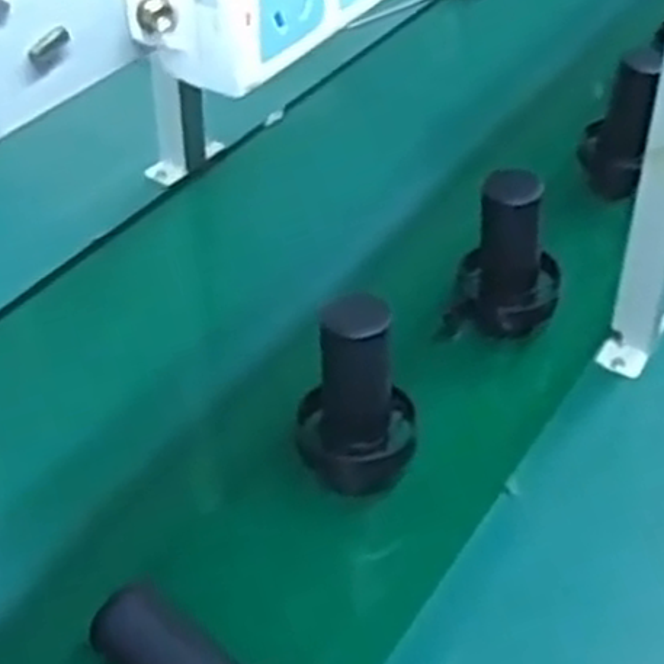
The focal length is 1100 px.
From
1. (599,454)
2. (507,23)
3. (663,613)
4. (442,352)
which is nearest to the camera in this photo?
(663,613)

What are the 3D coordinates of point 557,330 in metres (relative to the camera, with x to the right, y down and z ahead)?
(0.229, -0.003, 1.117)

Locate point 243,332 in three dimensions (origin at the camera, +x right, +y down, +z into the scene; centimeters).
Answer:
(-10.8, -0.2, 135.3)

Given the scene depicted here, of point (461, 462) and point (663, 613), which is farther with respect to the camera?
point (461, 462)

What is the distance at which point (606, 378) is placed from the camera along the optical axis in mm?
993

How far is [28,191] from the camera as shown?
3.906 feet

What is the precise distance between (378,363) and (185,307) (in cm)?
50.0

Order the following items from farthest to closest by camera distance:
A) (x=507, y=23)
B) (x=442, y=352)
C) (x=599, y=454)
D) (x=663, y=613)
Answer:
1. (x=507, y=23)
2. (x=442, y=352)
3. (x=599, y=454)
4. (x=663, y=613)

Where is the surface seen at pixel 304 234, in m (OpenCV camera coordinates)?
(-0.036, -0.128, 1.424)

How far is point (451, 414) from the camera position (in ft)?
3.62

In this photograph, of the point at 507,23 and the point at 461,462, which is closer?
the point at 461,462

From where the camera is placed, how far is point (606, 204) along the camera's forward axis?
1.23 metres

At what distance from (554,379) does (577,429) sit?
0.520ft

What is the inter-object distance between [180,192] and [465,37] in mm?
639

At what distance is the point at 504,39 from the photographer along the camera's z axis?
1.61 m

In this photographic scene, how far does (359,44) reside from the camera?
1.47 m

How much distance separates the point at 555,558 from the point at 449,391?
0.862 ft

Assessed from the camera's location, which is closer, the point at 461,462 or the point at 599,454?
the point at 599,454

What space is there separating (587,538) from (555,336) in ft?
0.90

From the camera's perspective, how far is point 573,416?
0.97 m

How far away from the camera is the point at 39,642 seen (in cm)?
81.5

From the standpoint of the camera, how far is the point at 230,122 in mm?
1292

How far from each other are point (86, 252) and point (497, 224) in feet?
1.63
